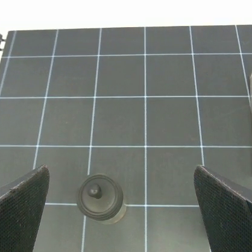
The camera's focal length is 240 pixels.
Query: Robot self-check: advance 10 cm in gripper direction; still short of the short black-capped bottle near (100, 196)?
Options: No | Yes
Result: No
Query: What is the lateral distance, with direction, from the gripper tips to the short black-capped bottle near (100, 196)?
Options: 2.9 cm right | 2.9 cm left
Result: 2.9 cm left
